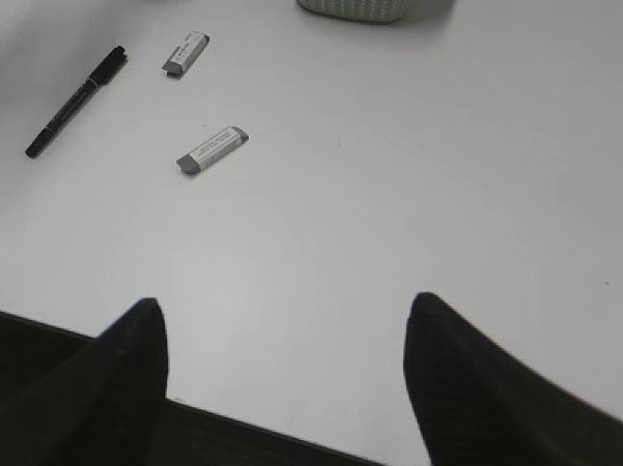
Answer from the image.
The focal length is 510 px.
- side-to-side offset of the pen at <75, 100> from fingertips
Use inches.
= left 7.1
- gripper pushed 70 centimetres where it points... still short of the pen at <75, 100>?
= no
